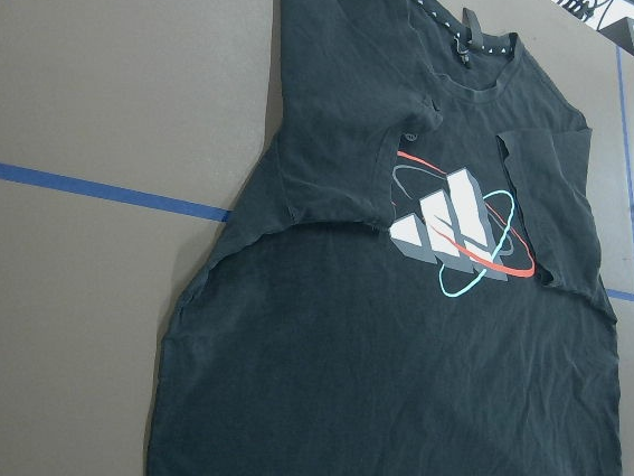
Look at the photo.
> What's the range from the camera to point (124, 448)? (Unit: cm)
Approximately 32.8 cm
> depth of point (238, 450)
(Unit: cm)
Approximately 36.5 cm
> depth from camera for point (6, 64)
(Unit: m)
Approximately 0.332 m
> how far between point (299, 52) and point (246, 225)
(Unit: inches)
Approximately 6.6 in
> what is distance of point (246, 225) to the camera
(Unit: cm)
Approximately 39.3 cm
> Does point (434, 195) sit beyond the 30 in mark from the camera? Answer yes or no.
No
